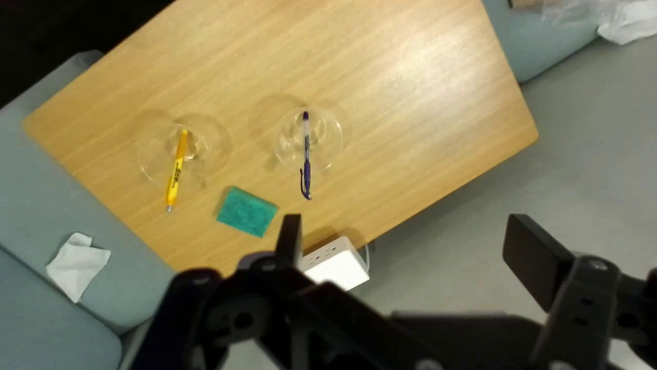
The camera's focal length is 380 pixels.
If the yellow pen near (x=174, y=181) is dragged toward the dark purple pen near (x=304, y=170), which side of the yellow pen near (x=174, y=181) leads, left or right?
right
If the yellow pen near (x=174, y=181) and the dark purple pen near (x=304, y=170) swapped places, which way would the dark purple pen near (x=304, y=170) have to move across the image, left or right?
left
